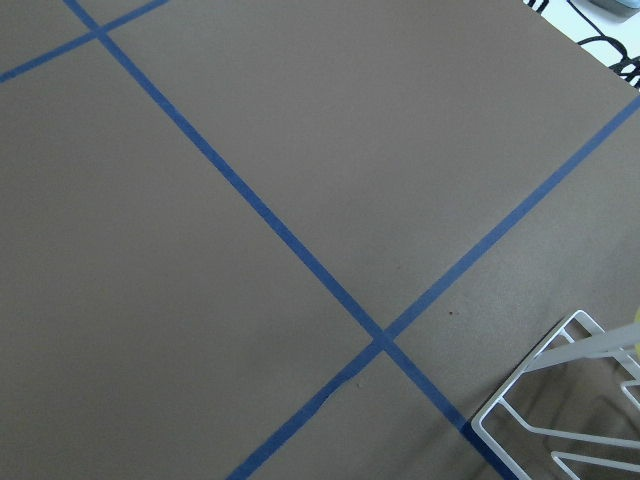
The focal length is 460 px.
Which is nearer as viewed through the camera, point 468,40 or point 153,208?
point 153,208

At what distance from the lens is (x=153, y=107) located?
0.417 meters

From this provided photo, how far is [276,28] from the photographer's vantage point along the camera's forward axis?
0.472 m

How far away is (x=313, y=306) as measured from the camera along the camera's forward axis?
0.358 meters

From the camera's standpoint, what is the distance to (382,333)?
13.99 inches

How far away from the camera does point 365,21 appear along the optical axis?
1.603ft

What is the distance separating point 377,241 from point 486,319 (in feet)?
0.349

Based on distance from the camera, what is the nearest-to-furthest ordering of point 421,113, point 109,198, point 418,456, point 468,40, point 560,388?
point 418,456 < point 560,388 < point 109,198 < point 421,113 < point 468,40

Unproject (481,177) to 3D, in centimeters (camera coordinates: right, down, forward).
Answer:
(14.7, -5.6, 42.4)

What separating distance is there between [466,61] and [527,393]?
33.0 centimetres

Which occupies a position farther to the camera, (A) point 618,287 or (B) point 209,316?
(A) point 618,287

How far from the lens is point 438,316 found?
0.366 m

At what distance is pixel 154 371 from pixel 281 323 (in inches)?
3.76

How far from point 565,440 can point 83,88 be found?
49.0 cm

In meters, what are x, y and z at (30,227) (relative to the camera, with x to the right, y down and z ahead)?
(-0.226, -0.009, 0.359)

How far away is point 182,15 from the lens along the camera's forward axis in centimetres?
46.5

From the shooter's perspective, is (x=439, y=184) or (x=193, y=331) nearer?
(x=193, y=331)

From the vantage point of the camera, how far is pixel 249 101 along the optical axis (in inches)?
16.97

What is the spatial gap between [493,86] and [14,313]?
46.9cm

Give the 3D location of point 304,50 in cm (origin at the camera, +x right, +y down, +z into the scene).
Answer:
(-1.7, -18.9, 46.4)

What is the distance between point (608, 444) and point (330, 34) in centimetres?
43.6

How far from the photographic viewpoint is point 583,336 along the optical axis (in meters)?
0.369

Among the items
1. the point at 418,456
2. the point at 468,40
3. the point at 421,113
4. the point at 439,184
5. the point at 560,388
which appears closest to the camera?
the point at 418,456
